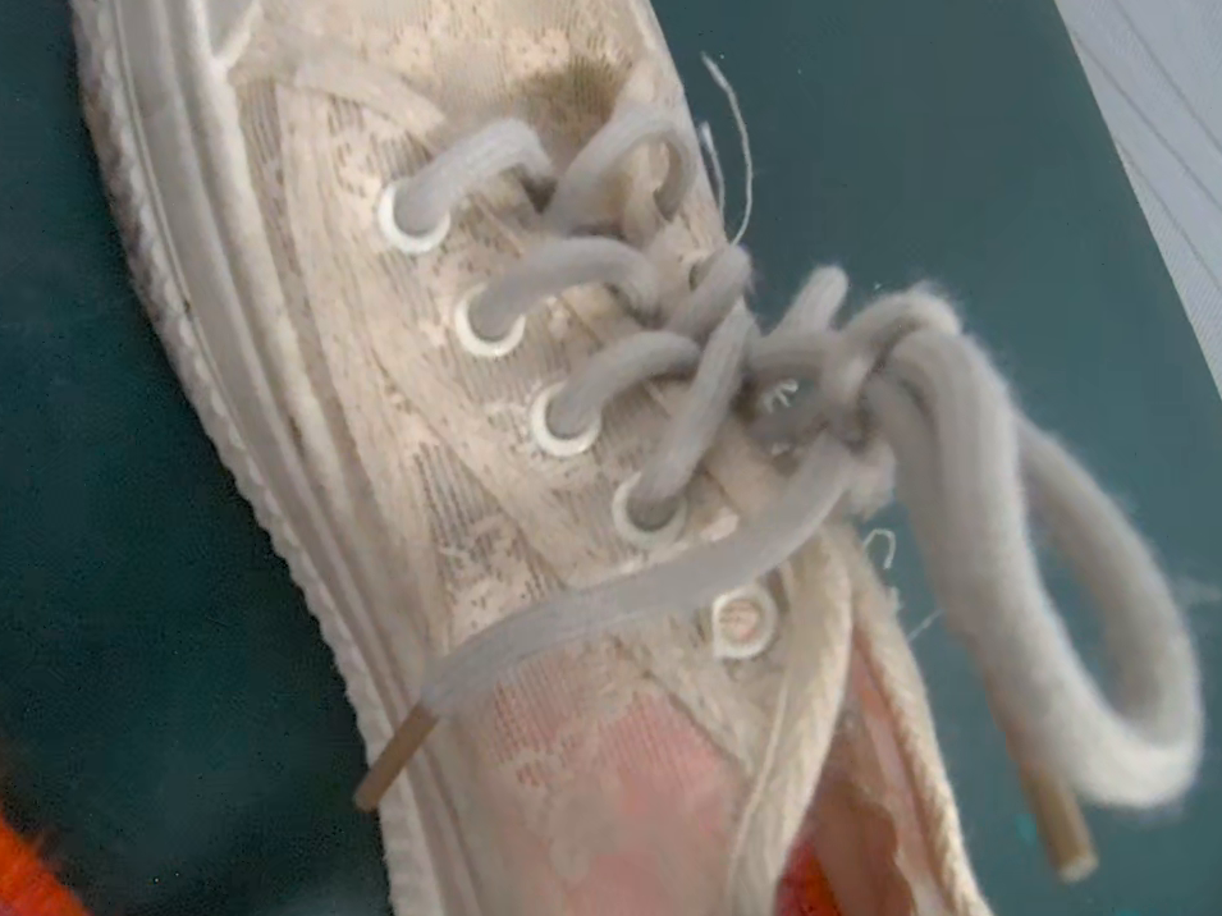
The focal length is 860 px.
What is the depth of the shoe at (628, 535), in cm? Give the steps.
Real span ≈ 9.8 cm
Edge pixels: (330, 645), (1008, 397)
Apparent span = √((1008 − 330)² + (645 − 397)²) = 722 px
Depth = focal length × real span ÷ apparent span = 860 × 9.8 ÷ 722 = 11.7 cm
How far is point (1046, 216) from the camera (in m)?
0.301
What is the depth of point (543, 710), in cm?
11.2
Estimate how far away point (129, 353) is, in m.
0.136
